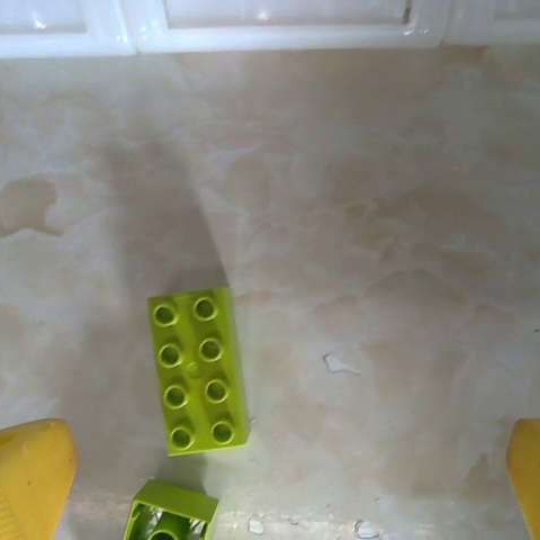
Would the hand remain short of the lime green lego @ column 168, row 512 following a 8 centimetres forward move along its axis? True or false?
false
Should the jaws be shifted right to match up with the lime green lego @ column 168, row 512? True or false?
false
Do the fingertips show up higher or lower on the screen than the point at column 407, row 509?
Higher.
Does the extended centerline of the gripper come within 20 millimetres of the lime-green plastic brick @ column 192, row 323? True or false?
false
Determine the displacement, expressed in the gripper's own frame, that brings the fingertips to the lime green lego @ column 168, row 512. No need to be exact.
Left by 2 inches; down by 4 inches; forward by 2 inches.
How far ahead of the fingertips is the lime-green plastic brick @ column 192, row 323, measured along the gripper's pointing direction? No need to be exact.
Roughly 3 inches.
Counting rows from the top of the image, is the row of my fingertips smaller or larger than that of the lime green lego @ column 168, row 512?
Smaller.
